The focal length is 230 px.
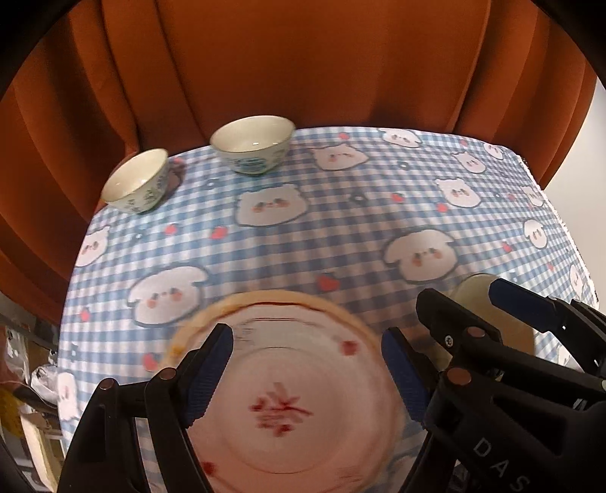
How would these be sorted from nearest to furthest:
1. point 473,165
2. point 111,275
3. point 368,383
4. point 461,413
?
1. point 461,413
2. point 368,383
3. point 111,275
4. point 473,165

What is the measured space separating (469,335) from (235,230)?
28.0 centimetres

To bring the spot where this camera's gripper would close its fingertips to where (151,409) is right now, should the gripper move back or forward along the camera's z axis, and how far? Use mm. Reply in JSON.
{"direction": "back", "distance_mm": 77}

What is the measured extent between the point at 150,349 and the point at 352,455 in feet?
0.751

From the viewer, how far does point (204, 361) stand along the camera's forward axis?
0.277 ft

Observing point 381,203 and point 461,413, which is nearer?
point 461,413

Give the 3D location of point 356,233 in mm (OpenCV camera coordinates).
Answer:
(65, -40, 290)

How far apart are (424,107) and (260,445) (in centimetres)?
64.4

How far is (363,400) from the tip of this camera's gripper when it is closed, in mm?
83

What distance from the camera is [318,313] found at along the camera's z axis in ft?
0.593

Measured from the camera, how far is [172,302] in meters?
0.238

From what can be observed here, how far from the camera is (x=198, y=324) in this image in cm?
18.4

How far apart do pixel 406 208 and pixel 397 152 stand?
0.164m

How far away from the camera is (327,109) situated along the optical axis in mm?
395

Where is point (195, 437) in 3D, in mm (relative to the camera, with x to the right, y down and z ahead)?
(-92, 144, 140)

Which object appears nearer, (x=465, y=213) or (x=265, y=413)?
(x=265, y=413)

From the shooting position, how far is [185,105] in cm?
30.5

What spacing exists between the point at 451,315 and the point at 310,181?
0.980 ft

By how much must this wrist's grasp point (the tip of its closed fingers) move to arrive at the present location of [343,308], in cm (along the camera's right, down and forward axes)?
(4.0, 1.0, 10.9)

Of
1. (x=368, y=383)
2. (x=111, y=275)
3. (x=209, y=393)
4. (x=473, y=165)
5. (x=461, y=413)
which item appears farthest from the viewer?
(x=473, y=165)

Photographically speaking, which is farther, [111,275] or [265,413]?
[111,275]

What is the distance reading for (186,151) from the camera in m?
0.398

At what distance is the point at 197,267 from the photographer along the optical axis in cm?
26.3

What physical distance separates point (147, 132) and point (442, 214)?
0.542m

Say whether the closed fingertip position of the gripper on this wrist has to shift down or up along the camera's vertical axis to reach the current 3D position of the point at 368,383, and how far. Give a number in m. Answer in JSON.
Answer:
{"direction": "down", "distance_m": 0.054}

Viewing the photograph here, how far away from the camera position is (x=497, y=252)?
280mm

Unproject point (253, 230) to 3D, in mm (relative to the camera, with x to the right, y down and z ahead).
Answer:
(-66, -44, 291)
